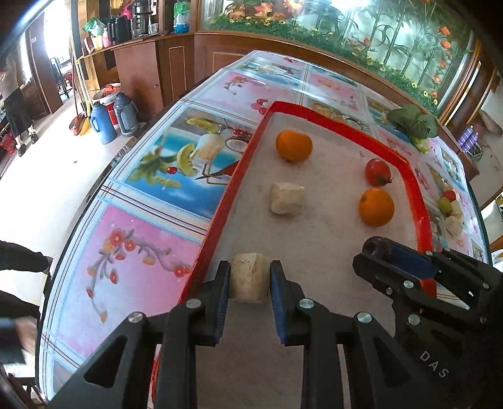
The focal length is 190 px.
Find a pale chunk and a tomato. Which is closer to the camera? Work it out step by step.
Pale chunk: at (287, 196), depth ≈ 13.7 cm
Tomato: at (378, 172), depth ≈ 16.7 cm
Depths: 13.7 < 16.7
Closer to the camera: pale chunk
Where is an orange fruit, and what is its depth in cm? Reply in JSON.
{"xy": [376, 206], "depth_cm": 14.1}
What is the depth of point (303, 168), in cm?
18.0
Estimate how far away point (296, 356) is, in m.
0.10
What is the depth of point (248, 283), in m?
0.10
